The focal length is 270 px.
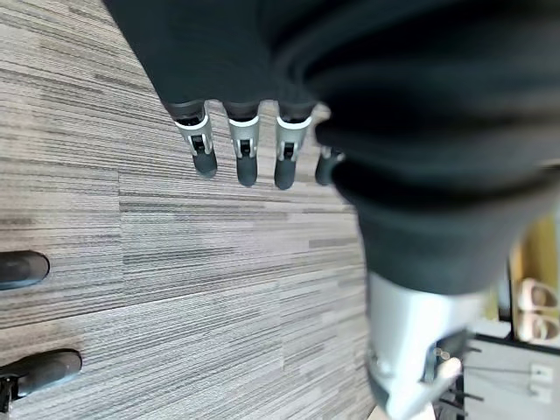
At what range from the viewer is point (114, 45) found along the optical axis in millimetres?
548

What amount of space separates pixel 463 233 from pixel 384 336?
2.33 inches

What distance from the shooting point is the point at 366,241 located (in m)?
0.084

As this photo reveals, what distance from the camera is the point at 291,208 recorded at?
2.870 feet

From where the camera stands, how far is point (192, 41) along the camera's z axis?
0.066 metres

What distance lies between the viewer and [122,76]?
21.95 inches

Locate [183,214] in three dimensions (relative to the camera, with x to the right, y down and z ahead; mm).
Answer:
(-241, -28, 642)

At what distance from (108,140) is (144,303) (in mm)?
342

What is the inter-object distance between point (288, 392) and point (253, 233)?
0.511 m

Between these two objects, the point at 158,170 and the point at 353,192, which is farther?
the point at 158,170

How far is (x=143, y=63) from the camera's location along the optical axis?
7.5 centimetres

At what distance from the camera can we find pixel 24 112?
46.3cm

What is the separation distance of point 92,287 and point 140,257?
0.098m

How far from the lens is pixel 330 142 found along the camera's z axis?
0.073 m

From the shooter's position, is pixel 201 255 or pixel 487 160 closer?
pixel 487 160

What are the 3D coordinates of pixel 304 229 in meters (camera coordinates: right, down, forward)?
(0.062, 0.010, 0.910)

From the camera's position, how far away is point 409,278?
0.077 m

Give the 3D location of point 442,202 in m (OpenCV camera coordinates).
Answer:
(0.035, -0.005, 0.060)

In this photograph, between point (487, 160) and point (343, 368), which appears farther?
point (343, 368)

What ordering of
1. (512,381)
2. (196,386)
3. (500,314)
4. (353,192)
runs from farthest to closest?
(512,381), (500,314), (196,386), (353,192)

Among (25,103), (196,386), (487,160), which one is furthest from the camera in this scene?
(196,386)

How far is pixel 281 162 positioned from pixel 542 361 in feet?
6.310

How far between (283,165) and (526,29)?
0.119 m
